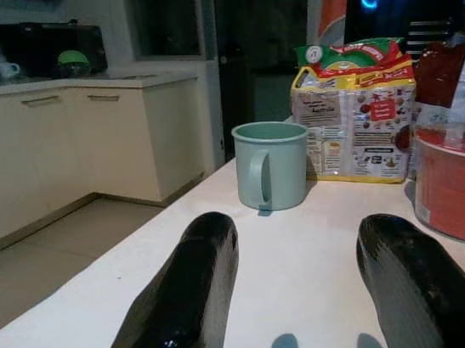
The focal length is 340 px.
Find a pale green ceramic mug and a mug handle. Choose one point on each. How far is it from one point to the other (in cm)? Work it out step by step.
Pale green ceramic mug: pixel (270, 148), depth ≈ 33.6 cm
Mug handle: pixel (258, 161), depth ≈ 33.6 cm
Offset across the image ≈ 1.8 cm
Depth offset = 33.6 − 33.6 = 0.0 cm
Distance = √(offset across the image² + depth offset²) = √(1.8² + 0.0²) = 1.8 cm
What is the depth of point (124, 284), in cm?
26.1
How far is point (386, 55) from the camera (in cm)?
41.3
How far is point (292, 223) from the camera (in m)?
0.343
